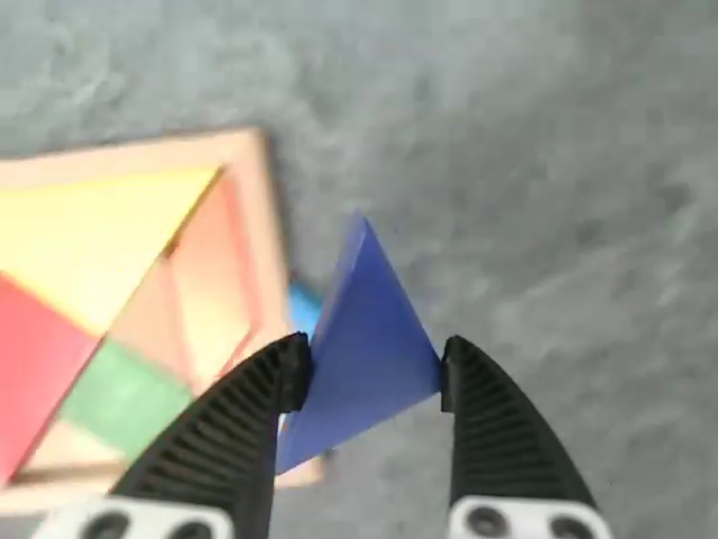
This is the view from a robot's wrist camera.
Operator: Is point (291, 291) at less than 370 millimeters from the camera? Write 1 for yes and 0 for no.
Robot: 1
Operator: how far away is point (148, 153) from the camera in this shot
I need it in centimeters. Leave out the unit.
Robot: 16.3
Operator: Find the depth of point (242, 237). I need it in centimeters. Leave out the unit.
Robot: 16.7
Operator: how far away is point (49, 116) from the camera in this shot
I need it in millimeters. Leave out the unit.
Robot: 168
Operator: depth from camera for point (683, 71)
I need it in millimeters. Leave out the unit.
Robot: 153
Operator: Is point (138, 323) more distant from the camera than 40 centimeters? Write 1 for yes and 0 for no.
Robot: 0
